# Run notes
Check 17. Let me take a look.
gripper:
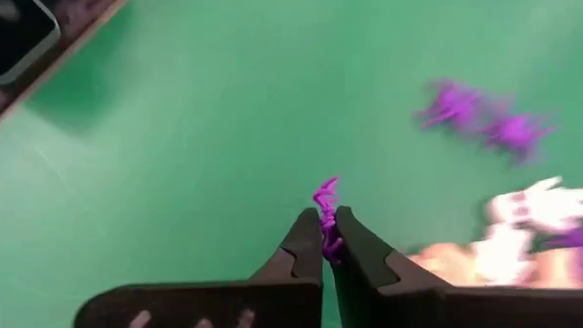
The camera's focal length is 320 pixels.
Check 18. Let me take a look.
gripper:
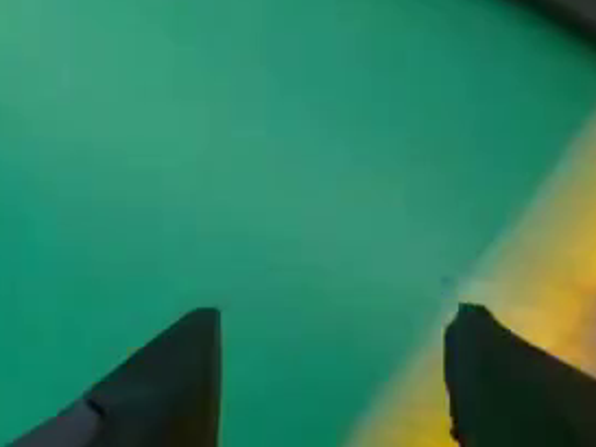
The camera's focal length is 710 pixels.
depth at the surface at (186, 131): 0.283 m.
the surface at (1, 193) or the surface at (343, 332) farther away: The surface at (1, 193).
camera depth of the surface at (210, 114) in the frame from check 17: 0.153 m.
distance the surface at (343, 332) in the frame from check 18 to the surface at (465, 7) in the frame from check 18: 0.129 m.
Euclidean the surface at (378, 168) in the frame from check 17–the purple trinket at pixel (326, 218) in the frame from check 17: 0.053 m.
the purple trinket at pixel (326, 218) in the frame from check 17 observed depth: 0.097 m.
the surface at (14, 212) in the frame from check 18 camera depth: 0.291 m.
